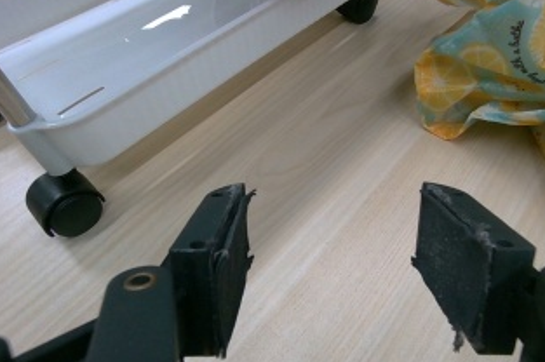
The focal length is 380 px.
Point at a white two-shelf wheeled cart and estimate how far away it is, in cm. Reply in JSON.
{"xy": [89, 54], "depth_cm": 30.1}
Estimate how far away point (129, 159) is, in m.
0.273
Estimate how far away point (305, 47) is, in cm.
35.2
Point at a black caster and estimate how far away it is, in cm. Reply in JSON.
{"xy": [65, 201], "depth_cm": 21.7}
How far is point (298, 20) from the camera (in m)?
0.286
